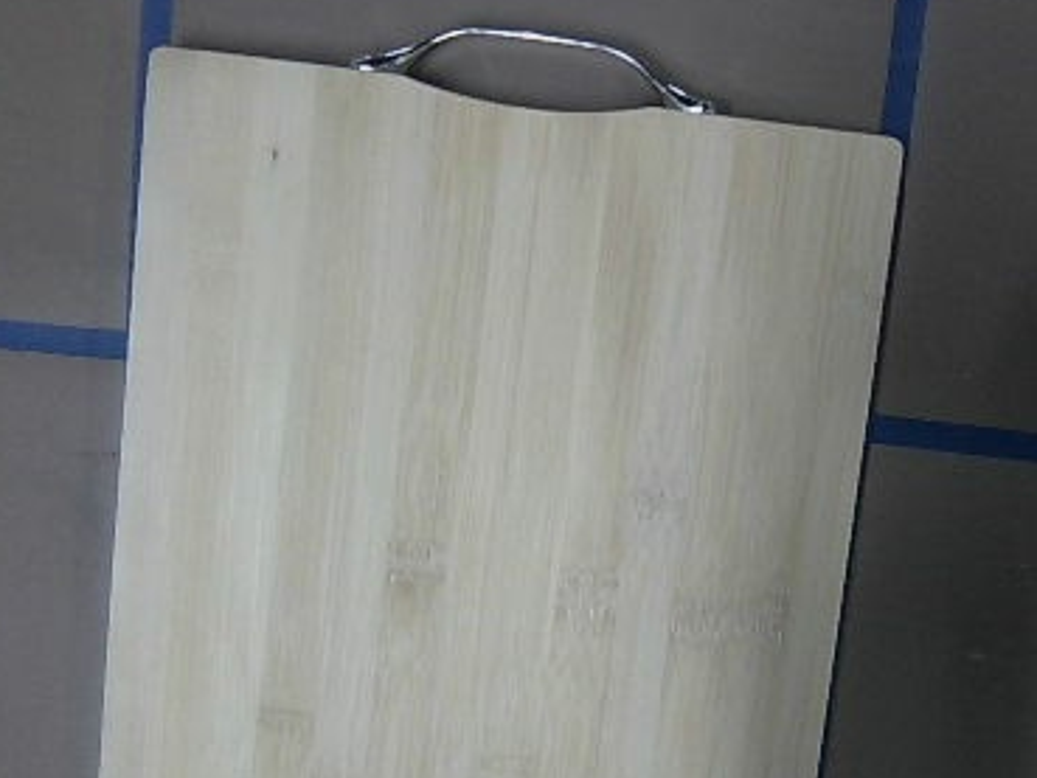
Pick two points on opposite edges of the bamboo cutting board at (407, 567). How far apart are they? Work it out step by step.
True size: about 24.1 cm
Opposite edges: (118, 531), (835, 621)
Size in pixels = sqrt((835 - 118)^2 + (621 - 531)^2) = 723 px
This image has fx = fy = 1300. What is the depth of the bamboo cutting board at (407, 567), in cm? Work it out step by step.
Depth = focal length * true size / size in pixels = 1300 * 24.1 / 723 = 43.3 cm
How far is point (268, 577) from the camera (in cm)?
43.5
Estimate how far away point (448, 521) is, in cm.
43.1
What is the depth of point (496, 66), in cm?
42.4
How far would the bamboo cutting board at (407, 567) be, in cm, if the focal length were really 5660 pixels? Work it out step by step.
Depth = focal length * true size / size in pixels = 5660 * 24.1 / 723 = 188.7 cm
